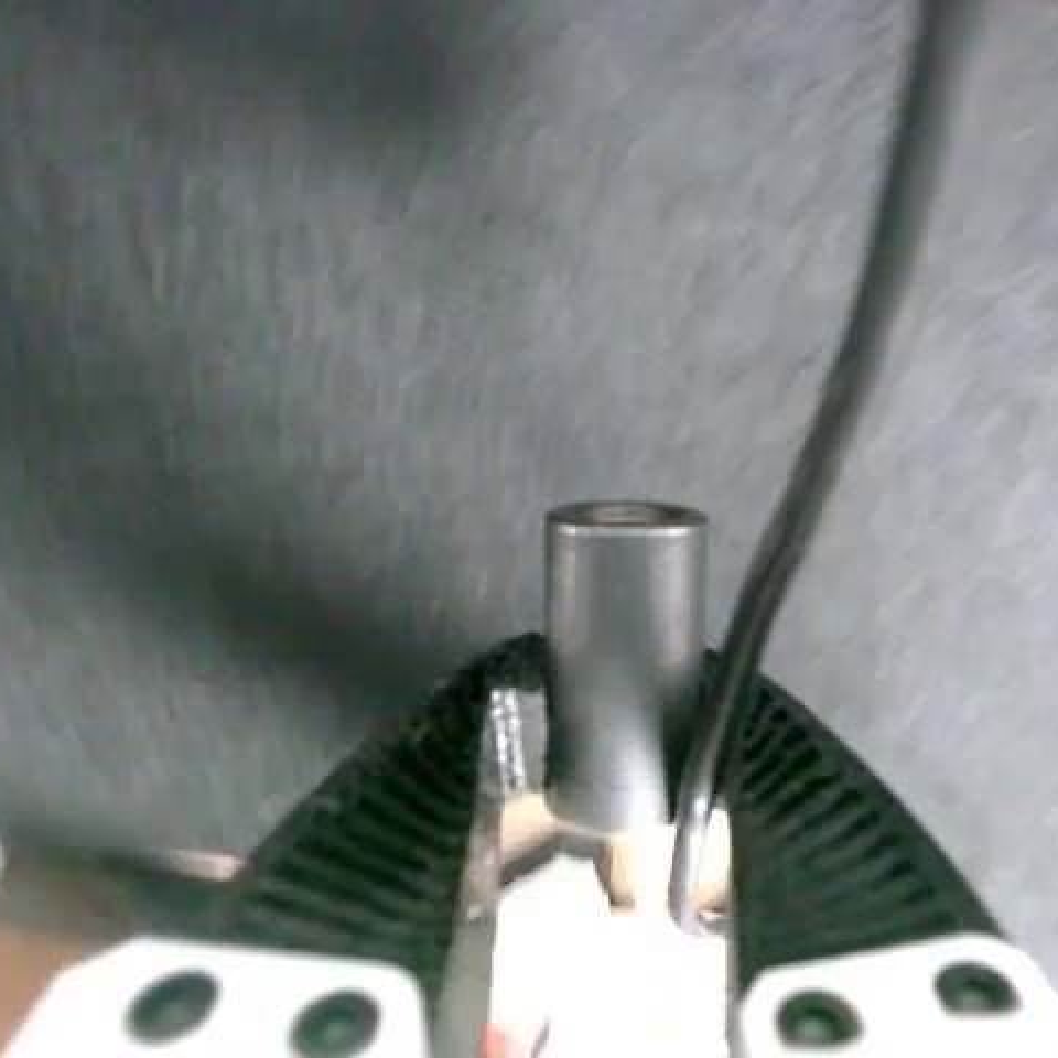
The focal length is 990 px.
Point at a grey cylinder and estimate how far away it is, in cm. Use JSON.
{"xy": [624, 560], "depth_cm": 10.6}
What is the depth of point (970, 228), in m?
0.17
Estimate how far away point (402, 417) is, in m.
0.19
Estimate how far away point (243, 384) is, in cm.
19.2
